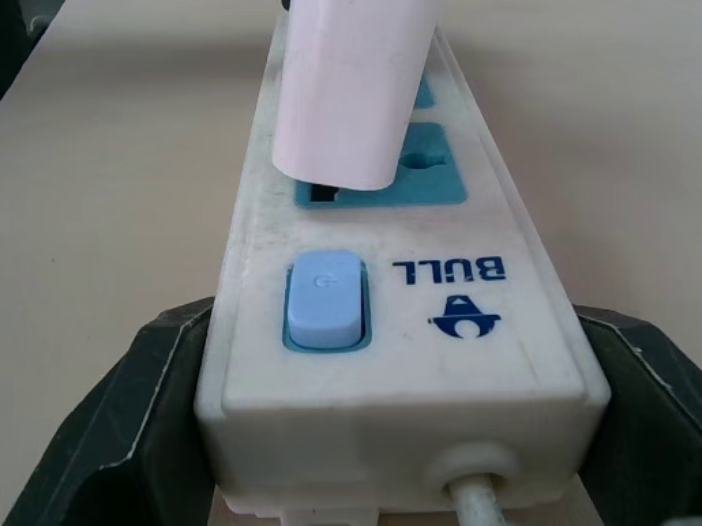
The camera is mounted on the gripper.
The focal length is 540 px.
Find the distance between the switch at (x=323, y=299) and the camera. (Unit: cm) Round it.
8 centimeters or so.
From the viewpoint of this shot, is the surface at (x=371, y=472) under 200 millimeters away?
Yes
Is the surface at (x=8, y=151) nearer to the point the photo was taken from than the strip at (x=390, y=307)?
No
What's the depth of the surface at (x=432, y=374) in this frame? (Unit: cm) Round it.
I'd say 7 centimeters.
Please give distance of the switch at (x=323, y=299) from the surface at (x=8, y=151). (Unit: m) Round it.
roughly 0.16 meters
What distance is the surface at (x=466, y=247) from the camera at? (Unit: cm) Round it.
The camera is 9 centimeters from the surface at (x=466, y=247).
